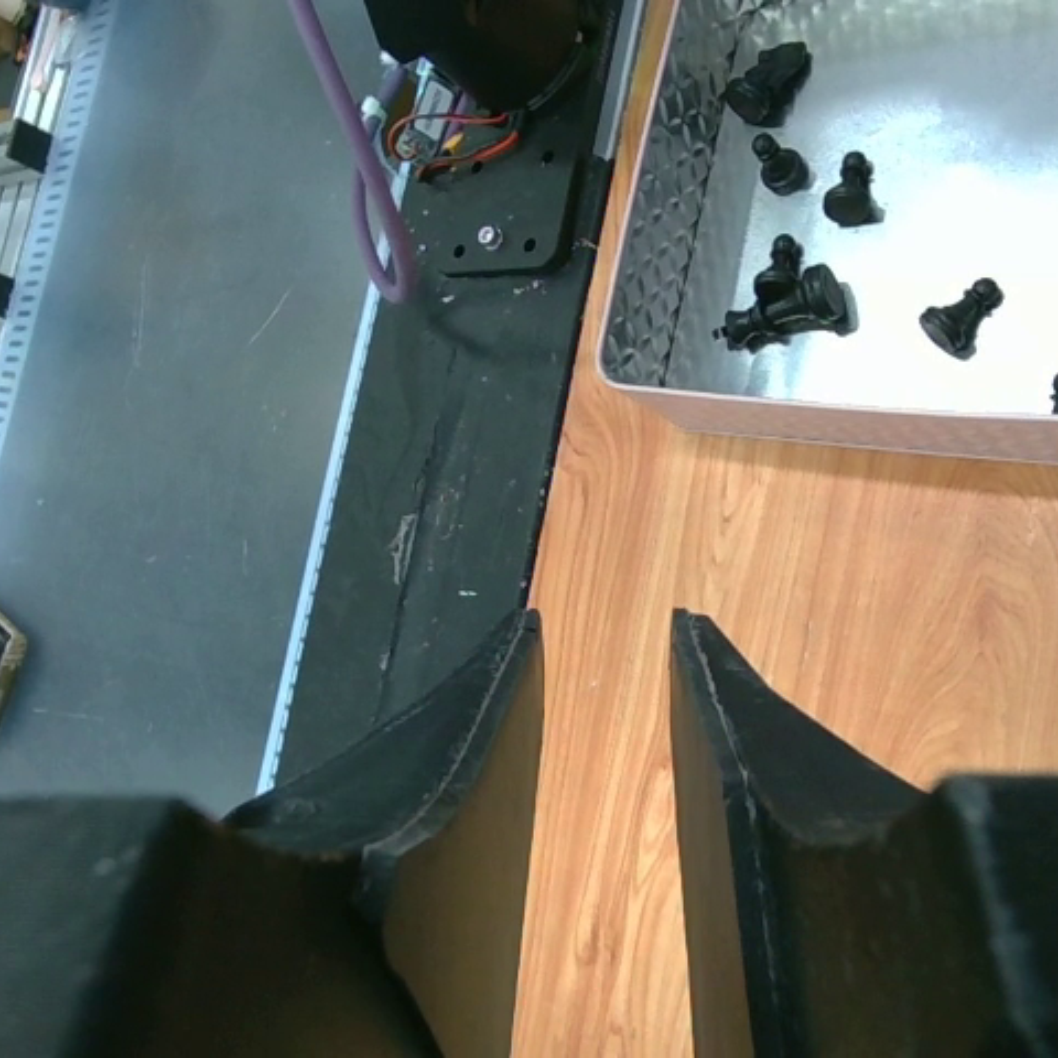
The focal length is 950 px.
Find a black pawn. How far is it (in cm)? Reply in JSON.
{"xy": [948, 320], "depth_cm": 29.6}
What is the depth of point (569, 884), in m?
0.34
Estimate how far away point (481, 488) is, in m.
0.40
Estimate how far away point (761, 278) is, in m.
0.33
